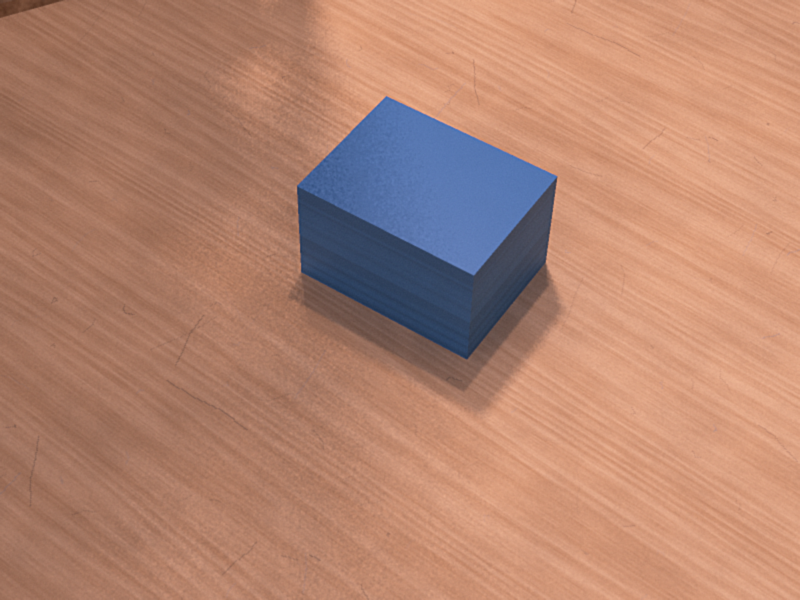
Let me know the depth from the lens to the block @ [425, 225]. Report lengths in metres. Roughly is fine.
around 0.41 meters

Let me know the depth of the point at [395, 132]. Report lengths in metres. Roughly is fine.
around 0.43 meters

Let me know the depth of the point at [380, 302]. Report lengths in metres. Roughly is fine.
around 0.43 meters

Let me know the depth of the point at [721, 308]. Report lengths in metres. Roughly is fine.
around 0.44 meters

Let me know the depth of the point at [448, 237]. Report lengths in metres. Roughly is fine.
around 0.41 meters

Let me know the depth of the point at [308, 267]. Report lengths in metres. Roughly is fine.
around 0.44 meters

